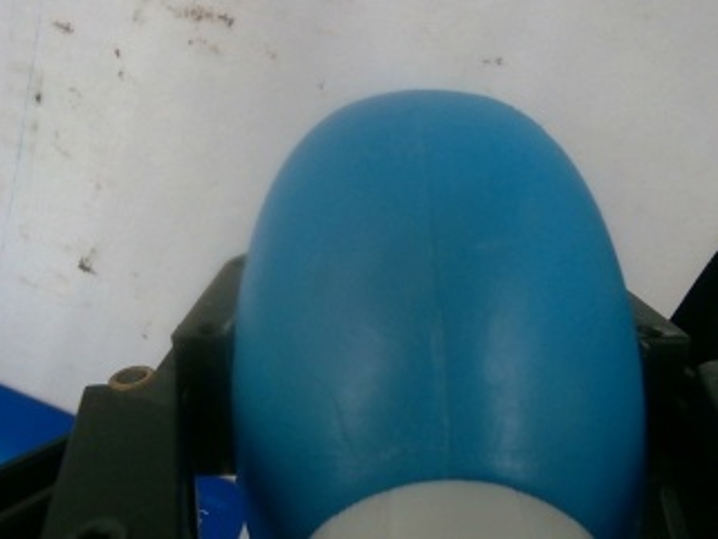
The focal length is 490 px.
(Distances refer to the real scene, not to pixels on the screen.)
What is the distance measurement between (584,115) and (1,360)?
0.990 feet

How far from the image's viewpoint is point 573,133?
0.643 feet

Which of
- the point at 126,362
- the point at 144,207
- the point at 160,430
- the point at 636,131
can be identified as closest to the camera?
the point at 160,430

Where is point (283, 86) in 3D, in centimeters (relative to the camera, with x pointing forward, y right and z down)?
(19.9, -3.1, -7.5)

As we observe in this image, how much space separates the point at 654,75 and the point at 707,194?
0.055 metres

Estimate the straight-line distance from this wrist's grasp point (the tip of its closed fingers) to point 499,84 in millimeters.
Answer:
122

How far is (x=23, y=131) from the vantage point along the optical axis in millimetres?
213

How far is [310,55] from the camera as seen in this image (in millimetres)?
194

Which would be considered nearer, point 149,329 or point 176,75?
point 176,75

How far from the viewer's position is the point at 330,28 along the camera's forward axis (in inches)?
7.51

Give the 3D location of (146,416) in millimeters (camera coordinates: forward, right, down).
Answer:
(64, -28, 19)

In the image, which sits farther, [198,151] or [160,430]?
[198,151]

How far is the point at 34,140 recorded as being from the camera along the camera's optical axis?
21.4cm

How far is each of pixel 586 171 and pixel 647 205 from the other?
0.030 m

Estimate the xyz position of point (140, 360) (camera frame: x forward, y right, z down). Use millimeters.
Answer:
(244, -110, 46)

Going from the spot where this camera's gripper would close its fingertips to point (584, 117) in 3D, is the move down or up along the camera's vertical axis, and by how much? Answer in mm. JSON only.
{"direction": "up", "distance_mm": 68}

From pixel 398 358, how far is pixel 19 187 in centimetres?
23.0

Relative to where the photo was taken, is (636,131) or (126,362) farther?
(126,362)

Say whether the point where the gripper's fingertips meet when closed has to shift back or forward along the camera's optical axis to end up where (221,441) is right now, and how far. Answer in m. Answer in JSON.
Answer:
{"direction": "back", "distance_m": 0.036}

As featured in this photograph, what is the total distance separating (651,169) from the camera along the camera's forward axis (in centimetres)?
19.8

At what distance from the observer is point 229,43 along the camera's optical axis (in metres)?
0.195

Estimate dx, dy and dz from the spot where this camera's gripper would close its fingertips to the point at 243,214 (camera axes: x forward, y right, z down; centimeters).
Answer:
(10.3, -6.1, -3.2)

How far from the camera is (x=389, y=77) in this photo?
0.195 m

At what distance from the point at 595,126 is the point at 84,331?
25.3cm

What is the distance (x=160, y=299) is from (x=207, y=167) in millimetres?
69

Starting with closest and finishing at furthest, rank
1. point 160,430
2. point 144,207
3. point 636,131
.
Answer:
1. point 160,430
2. point 636,131
3. point 144,207

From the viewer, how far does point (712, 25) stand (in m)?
0.180
